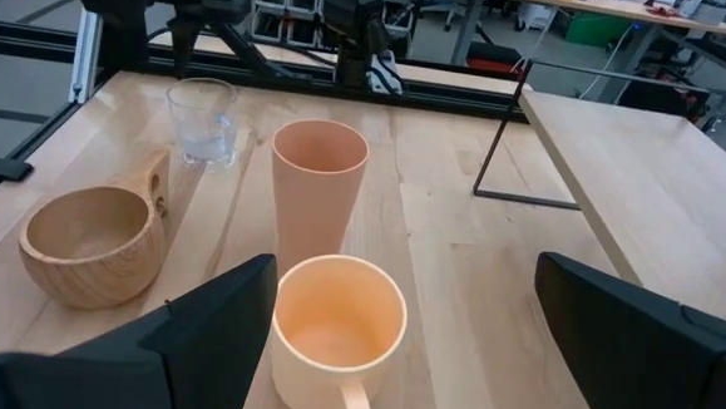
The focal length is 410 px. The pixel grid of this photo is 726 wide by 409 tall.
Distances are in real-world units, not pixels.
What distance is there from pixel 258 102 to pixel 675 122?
1.759ft

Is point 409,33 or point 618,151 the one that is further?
point 409,33

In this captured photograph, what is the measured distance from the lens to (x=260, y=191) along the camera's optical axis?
0.461 meters

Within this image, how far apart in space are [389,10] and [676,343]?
7.633 ft

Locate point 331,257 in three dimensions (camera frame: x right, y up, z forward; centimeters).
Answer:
(-2.2, -3.7, 28.2)

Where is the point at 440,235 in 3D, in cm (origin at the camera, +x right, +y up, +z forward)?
(8.7, -3.4, 45.6)

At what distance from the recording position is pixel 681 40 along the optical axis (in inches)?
133.78

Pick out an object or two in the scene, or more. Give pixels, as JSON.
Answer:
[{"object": "glass", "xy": [202, 121]}]

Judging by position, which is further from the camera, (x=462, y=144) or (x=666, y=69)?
(x=666, y=69)

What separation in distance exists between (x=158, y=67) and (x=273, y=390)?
0.540 meters

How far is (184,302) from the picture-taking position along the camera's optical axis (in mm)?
74

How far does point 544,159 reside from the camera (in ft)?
2.048

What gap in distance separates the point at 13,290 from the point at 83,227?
0.223 feet

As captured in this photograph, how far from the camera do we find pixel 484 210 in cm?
50.3

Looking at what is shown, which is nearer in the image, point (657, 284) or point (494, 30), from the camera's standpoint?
point (657, 284)

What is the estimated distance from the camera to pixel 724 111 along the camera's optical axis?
10.149 feet

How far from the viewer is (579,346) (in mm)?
87

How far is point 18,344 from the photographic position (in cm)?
29.4
